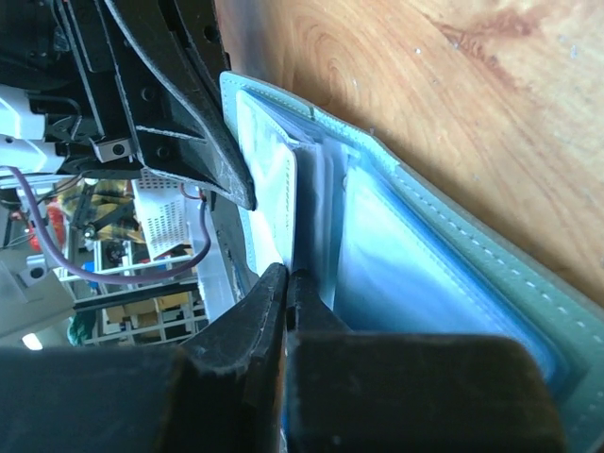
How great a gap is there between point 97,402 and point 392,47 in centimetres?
9.6

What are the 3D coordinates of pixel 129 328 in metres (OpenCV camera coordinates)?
(-2.211, 1.315, 5.209)

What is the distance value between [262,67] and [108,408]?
198mm

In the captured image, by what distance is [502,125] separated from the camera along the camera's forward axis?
7.1 cm

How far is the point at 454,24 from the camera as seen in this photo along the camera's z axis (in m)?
0.08

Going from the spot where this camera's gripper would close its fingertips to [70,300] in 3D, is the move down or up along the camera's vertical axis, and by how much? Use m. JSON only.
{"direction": "down", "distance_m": 0.172}

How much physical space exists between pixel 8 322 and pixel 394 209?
0.84 metres

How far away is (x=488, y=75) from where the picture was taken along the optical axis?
7.2cm

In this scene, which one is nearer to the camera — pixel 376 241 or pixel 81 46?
pixel 376 241

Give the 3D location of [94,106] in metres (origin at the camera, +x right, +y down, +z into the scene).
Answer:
(-0.103, -0.060, 0.201)

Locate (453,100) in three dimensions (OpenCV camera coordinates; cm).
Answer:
(3.1, -2.5, 8.1)

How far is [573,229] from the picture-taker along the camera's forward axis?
0.06 m

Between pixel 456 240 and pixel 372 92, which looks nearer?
pixel 456 240

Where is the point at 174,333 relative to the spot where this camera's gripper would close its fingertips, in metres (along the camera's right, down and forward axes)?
(-1.646, 1.366, 5.095)

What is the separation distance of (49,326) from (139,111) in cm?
84.7

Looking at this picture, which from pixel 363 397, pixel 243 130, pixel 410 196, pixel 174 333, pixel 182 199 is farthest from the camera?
pixel 174 333

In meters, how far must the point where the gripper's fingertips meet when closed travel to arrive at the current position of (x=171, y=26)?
0.12

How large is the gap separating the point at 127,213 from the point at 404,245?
1588 mm

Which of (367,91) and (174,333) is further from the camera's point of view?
(174,333)

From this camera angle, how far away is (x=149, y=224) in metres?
0.91

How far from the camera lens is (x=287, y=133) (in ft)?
0.40

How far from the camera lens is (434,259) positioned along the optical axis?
0.281ft

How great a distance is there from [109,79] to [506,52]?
191 millimetres

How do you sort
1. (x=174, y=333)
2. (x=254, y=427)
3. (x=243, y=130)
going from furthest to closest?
1. (x=174, y=333)
2. (x=243, y=130)
3. (x=254, y=427)

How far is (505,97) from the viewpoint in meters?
0.07

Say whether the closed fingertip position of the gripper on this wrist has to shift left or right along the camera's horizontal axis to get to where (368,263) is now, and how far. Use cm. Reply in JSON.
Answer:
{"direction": "right", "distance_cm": 2.3}

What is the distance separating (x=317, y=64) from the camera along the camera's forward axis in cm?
14.1
